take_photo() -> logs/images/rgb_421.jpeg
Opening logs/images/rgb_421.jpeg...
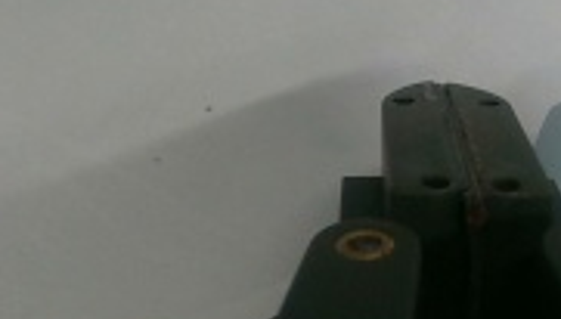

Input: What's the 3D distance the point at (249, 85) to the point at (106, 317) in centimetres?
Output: around 4.5 cm
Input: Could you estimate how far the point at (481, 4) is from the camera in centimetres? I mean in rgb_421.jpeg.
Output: around 11.9 cm
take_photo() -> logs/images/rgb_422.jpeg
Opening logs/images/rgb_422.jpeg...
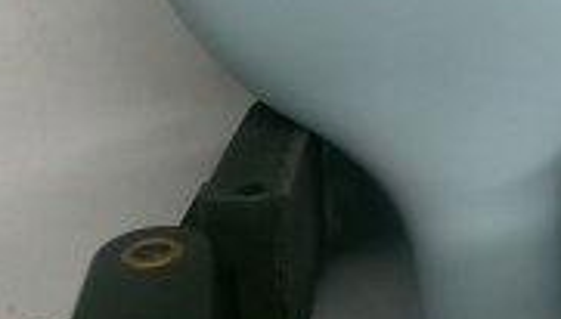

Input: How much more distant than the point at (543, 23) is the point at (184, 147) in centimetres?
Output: around 3.4 cm
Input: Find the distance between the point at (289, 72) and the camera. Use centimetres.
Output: around 8.5 cm
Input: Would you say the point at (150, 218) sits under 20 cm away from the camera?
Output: yes
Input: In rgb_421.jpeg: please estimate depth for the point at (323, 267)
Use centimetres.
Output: around 7.1 cm
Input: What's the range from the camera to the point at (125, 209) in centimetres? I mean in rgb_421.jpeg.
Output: around 11.7 cm
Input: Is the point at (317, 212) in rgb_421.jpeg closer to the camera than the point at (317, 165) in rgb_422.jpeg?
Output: no
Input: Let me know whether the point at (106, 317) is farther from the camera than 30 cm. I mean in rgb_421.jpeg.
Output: no
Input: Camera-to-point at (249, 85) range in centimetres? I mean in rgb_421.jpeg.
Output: around 11.9 cm
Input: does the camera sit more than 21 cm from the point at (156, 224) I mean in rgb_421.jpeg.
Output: no
